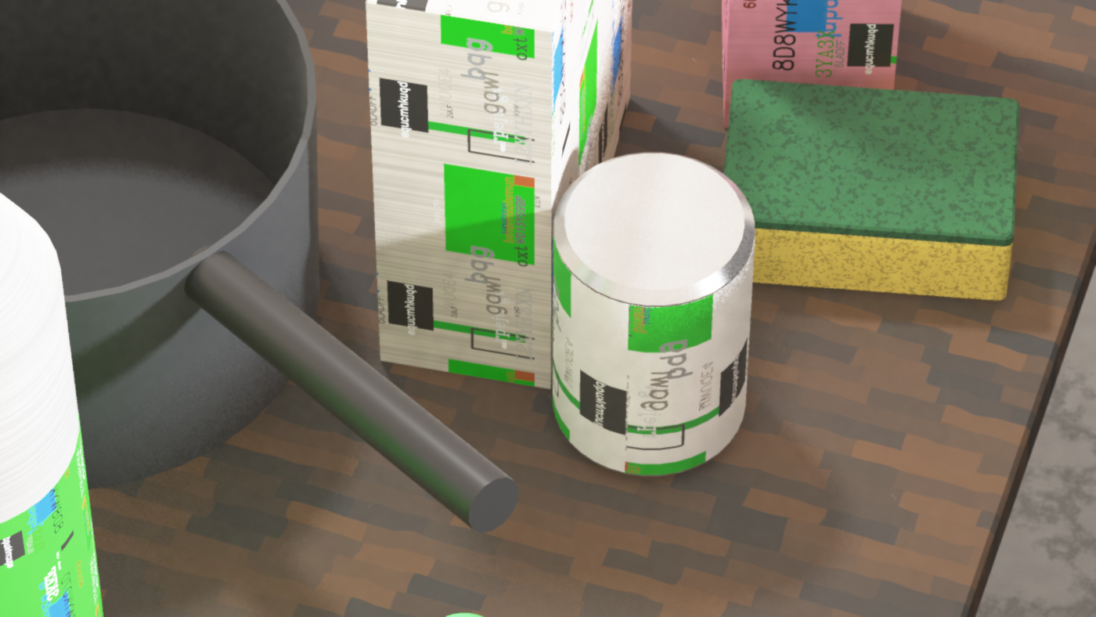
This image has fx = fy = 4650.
(1) Find the distance between the point at 498,88 and the camera. Roughly is fine.
Solution: 5 ft.
(2) The point at 590,441 closer than 9 ft to the lens? (Y/N)
Solution: Y.
(3) From where this photo was taken, how far away is the can near 651,312? Roughly is fine.
Solution: 6 ft.
(4) How far away from the viewer does the sponge near 876,186 sit? Roughly is fine.
Solution: 6 ft.
(5) Any idea how far the point at 451,484 is from the sponge near 876,186? Roughly is fine.
Solution: 1 ft.
(6) If I'm looking through this camera, how far away is the point at 691,394? Roughly is fine.
Solution: 6 ft.
(7) How far away from the viewer does the point at 541,343 sit? Roughly is fine.
Solution: 6 ft.
